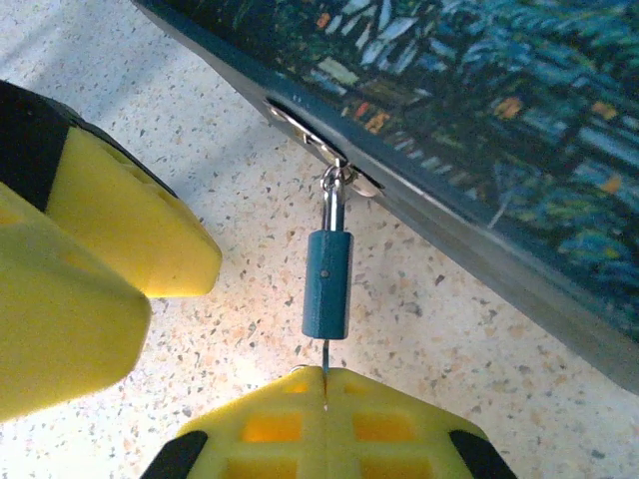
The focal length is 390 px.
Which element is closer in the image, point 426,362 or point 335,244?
point 335,244

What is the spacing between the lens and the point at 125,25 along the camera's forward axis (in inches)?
9.59

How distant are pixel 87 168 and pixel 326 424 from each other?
105 millimetres

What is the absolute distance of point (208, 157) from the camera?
179 mm

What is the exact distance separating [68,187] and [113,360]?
8.0cm

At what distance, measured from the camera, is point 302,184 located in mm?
153

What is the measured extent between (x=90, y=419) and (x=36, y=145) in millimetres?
120

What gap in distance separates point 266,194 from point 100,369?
0.106 metres

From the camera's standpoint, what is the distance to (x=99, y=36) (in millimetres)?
255

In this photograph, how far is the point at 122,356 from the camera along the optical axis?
64 millimetres

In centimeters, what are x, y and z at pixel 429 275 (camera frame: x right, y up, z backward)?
(3.4, -1.0, -12.2)

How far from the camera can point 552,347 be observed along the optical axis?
103 millimetres

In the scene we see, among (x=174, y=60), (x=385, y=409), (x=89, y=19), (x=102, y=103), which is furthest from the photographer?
(x=89, y=19)

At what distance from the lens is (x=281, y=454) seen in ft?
0.193

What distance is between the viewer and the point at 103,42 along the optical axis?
0.250 m

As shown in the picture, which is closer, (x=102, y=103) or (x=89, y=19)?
(x=102, y=103)

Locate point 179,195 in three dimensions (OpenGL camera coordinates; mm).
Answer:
(-66, 23, -181)
